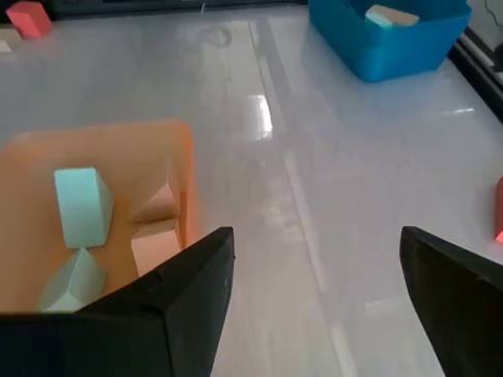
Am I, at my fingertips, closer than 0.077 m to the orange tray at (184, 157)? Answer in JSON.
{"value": false}
